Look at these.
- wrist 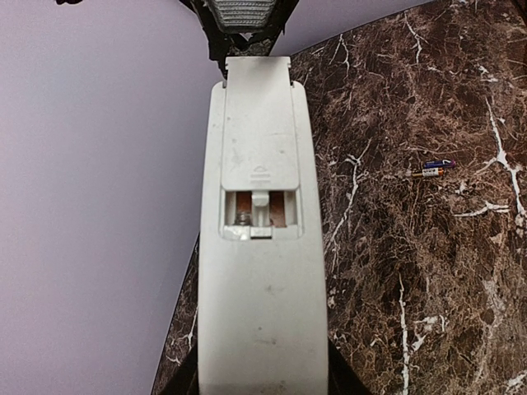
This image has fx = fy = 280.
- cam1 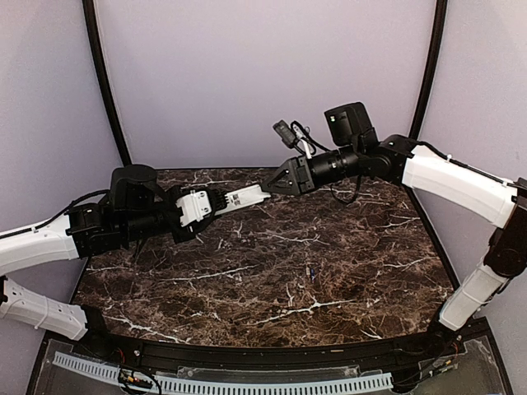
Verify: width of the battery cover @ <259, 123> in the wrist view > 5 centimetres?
no
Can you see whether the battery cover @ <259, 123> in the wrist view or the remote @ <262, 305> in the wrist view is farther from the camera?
the battery cover
